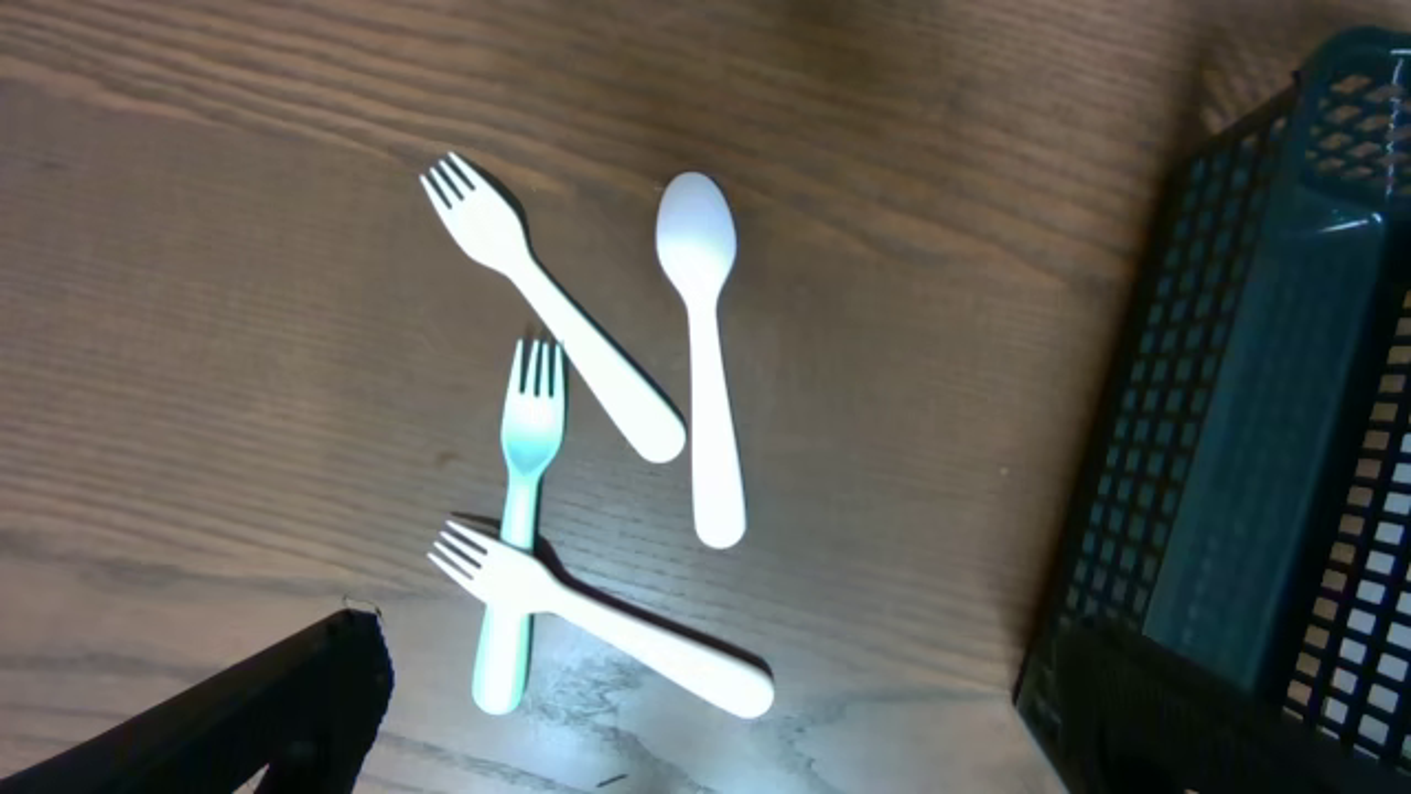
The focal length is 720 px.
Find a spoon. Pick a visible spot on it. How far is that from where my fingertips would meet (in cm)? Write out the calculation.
Where the fingertips would meet: pixel (704, 651), depth ≈ 9.5 cm
Spoon: pixel (693, 221), depth ≈ 30.3 cm
Ahead = object depth − fingertip depth = 30.3 − 9.5 = 20.8 cm
Right of the fingertips ≈ -0.7 cm
Down from the fingertips ≈ -10.8 cm
Straight-line distance = √(ahead² + right² + down²) = √(20.8² + (-0.7)² + (-10.8)²) = 23.4 cm
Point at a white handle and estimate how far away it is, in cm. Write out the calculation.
Position in the image: (633, 404)
Opposite edges: (525, 268), (675, 456)
Apparent size = √((675 − 525)² + (456 − 268)²) = 241 px
Actual size ≈ 10.2 cm
Distance = focal length × actual size ÷ apparent size = 720 × 10.2 ÷ 241 = 30.5 cm
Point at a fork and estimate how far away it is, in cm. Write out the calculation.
Position in the image: (477, 212)
Opposite edges: (437, 162), (669, 459)
Apparent size = √((669 − 437)² + (459 − 162)²) = 377 px
Actual size ≈ 16.1 cm
Distance = focal length × actual size ÷ apparent size = 720 × 16.1 ÷ 377 = 30.7 cm
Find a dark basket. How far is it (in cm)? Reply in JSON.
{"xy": [1237, 550], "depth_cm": 31.6}
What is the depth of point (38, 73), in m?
0.300
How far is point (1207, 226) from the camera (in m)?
0.273
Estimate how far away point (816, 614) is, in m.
0.316
